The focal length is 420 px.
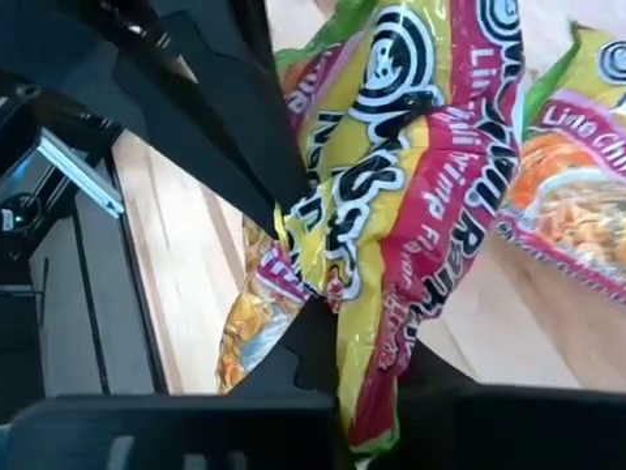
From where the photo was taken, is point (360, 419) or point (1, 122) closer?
point (360, 419)

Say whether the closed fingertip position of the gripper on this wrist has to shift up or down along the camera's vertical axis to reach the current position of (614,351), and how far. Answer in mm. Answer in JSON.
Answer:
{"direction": "down", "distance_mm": 38}

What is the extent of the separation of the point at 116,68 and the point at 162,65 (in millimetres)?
11

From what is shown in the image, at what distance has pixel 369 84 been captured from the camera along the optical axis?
92 mm

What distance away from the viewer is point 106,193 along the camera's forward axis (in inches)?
19.19

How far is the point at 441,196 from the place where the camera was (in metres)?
0.08

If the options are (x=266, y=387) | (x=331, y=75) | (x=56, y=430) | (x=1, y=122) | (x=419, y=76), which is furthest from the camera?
(x=1, y=122)

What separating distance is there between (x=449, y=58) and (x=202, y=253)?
0.35 metres

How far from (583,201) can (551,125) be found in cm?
4.6

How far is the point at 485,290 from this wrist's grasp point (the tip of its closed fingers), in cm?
17.1

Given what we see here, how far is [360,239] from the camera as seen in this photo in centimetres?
7.8

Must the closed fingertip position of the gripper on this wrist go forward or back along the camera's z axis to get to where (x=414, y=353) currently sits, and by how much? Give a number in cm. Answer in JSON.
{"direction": "back", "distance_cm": 3.7}

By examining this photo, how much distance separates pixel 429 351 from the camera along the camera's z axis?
73 millimetres

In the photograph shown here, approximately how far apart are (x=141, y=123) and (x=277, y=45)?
33.8 centimetres

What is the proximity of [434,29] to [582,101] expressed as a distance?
0.524 feet

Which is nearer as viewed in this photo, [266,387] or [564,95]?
[266,387]

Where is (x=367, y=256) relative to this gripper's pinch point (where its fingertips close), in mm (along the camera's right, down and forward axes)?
(5, -15, -32)

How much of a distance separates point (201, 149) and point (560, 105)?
0.647 feet

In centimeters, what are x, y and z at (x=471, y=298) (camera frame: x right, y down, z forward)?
(9.3, 3.8, 25.5)

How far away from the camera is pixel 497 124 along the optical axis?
0.294ft

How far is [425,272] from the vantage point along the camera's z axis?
0.261 ft

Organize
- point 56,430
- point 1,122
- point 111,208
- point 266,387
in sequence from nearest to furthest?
point 56,430, point 266,387, point 1,122, point 111,208

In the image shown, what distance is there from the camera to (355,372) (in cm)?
7.0

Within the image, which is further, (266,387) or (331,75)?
(331,75)

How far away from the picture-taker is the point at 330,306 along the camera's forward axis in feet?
0.28

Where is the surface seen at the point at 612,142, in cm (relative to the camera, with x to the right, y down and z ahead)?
(13.4, -4.1, 19.6)

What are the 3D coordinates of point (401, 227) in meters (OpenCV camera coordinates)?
(0.016, -0.001, 0.078)
